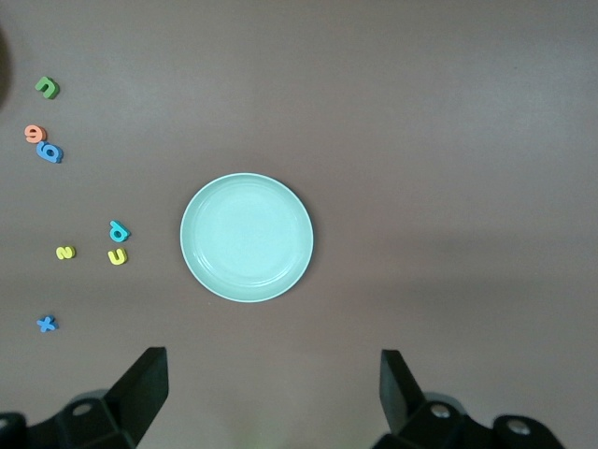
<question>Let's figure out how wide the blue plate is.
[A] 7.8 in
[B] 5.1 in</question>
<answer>A</answer>
